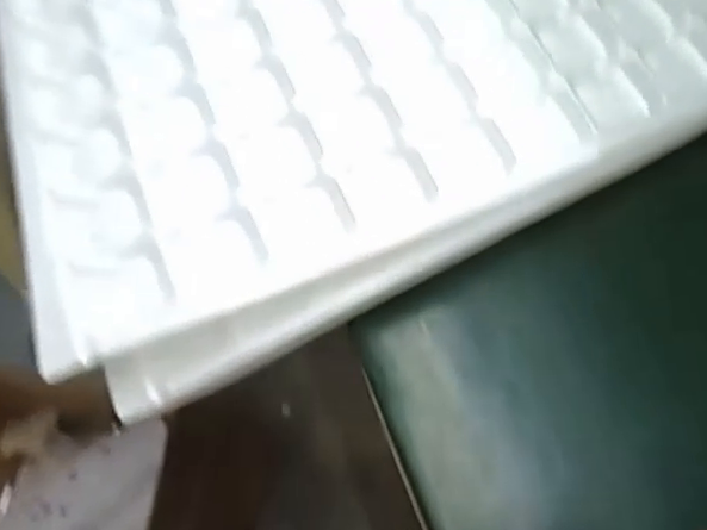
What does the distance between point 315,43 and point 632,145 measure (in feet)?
0.611

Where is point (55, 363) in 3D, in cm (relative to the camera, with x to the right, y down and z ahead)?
(-12.6, 3.9, 32.4)

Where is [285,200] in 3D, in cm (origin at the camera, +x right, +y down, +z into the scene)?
(-3.2, -3.4, 34.6)

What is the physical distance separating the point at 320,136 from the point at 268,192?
4.2 centimetres

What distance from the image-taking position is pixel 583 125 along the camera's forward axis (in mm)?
349

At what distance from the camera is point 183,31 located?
401mm

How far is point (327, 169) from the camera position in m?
0.353

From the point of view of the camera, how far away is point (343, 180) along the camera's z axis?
35.0 cm

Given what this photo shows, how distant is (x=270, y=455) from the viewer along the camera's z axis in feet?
3.636

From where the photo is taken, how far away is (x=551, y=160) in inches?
13.44

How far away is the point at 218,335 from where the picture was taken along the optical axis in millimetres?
346

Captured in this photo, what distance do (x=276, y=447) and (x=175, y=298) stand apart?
0.812 meters

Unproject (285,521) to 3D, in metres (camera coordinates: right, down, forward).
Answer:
(-0.091, 0.367, 1.098)

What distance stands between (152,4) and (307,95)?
0.121m

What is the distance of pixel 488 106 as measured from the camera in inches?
14.16

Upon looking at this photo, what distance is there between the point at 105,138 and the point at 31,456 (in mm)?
820

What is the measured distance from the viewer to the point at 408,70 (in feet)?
1.229
